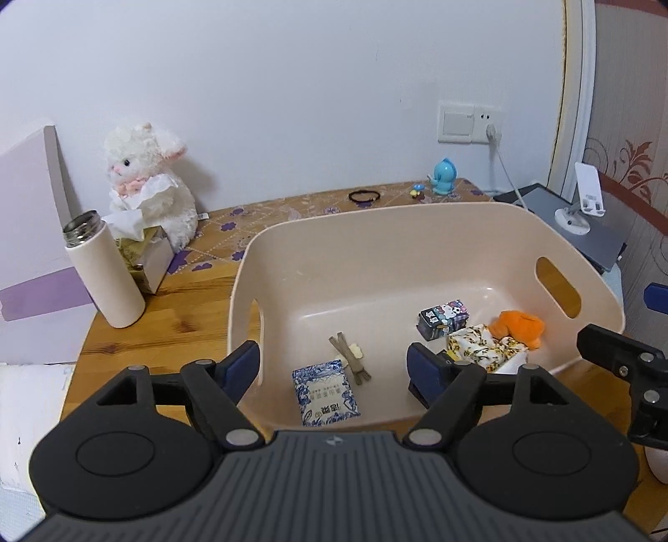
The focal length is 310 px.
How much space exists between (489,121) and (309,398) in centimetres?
67.3

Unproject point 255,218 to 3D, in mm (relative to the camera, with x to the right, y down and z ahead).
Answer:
(-146, -97, 550)

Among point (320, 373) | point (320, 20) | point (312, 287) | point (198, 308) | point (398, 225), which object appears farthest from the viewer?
point (320, 20)

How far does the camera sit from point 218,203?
1.921 feet

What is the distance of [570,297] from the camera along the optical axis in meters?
0.342

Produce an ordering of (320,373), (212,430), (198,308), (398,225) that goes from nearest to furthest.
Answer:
(212,430) → (320,373) → (398,225) → (198,308)

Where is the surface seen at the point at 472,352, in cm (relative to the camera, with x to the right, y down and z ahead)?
(13.0, 7.7, 26.8)

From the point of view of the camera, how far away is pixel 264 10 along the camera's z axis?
0.376 meters

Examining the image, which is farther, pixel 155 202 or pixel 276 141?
pixel 276 141

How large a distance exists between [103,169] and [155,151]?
183 millimetres

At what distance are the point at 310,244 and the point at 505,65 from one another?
624 millimetres

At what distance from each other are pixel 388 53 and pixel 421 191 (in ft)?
0.916

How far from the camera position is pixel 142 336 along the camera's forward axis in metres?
0.337

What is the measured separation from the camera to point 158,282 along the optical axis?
1.340ft

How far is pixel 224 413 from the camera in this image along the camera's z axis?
69 millimetres

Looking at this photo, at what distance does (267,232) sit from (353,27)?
434mm

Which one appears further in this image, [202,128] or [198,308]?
[202,128]

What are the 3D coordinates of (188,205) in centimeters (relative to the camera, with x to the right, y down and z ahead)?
(-26.0, -11.7, 50.0)

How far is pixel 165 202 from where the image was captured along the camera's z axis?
43.4 cm

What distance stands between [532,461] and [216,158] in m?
0.607

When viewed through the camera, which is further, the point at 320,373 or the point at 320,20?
the point at 320,20

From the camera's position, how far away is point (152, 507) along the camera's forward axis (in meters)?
0.034

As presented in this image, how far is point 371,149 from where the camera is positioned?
588 millimetres
